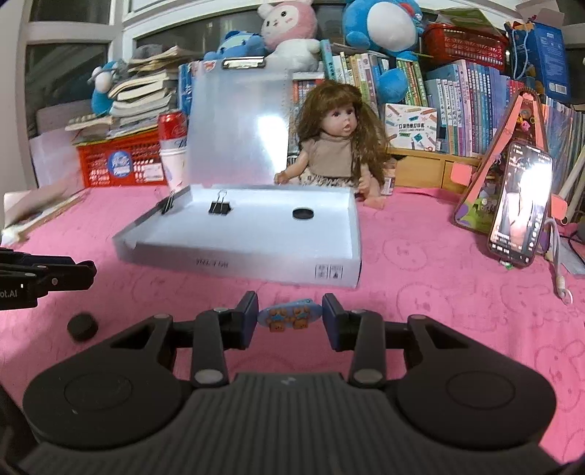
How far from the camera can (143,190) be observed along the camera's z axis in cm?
60.1

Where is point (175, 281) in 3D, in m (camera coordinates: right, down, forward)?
(-0.125, 0.052, 0.278)

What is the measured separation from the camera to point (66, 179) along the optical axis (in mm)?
611

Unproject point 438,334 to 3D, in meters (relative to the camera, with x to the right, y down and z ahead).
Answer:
(0.049, 0.033, 0.075)

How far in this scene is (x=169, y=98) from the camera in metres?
0.537

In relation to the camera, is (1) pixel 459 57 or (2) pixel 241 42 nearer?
(1) pixel 459 57

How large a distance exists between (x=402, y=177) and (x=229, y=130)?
0.385 meters

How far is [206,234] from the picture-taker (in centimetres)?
37.6

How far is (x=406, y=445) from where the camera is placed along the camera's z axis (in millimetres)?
34

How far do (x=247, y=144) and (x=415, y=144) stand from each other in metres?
0.360

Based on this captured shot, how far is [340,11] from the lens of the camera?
56.9 centimetres

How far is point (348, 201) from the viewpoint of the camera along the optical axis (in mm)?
453

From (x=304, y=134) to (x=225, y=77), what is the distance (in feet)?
0.782

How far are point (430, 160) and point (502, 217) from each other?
267 mm

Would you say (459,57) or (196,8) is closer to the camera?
(459,57)

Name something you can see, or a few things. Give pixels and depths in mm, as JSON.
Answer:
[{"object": "phone", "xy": [521, 205], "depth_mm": 271}]

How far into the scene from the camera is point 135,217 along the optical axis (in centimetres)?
44.6

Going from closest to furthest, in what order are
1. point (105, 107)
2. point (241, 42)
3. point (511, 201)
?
point (511, 201)
point (241, 42)
point (105, 107)
